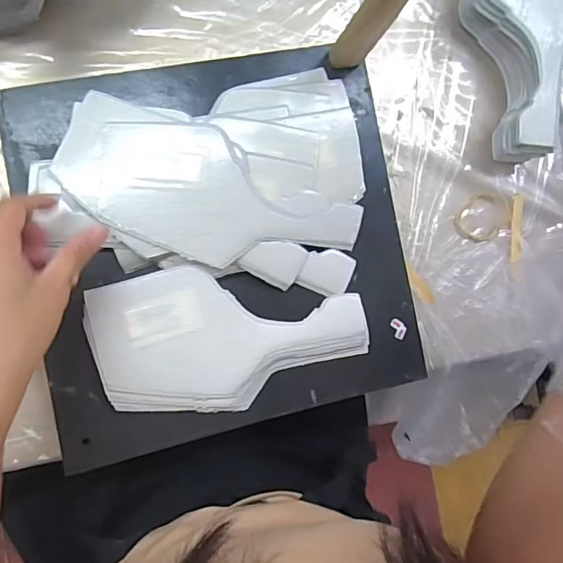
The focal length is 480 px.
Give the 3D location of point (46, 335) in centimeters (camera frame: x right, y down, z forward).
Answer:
(-14.3, 3.3, 28.4)

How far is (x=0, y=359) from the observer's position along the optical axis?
0.262 metres

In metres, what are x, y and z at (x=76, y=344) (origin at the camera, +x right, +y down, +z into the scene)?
(-0.155, 0.048, 0.357)

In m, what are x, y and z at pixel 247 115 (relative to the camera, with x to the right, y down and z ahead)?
(-0.027, -0.132, 0.376)

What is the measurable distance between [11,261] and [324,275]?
235 mm

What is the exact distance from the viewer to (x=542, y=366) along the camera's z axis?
19.15 inches

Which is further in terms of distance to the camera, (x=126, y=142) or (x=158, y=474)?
(x=158, y=474)

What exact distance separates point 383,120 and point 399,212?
86mm

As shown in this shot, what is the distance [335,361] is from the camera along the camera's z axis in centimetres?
41.3

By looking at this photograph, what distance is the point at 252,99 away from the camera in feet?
1.261

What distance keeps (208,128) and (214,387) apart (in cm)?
19.8

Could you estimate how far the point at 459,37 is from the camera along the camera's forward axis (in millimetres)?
460

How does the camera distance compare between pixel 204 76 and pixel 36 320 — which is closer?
pixel 36 320

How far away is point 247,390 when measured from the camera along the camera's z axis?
1.261 feet

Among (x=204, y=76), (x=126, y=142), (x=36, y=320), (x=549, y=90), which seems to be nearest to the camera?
(x=36, y=320)

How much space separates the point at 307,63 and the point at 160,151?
0.514ft

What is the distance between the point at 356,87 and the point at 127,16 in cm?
20.4

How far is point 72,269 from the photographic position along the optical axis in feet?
0.977

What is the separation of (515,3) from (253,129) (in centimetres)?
26.0

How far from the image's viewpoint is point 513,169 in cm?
47.9

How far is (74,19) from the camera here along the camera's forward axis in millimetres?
380

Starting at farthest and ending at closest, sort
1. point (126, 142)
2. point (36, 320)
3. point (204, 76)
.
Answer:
1. point (204, 76)
2. point (126, 142)
3. point (36, 320)
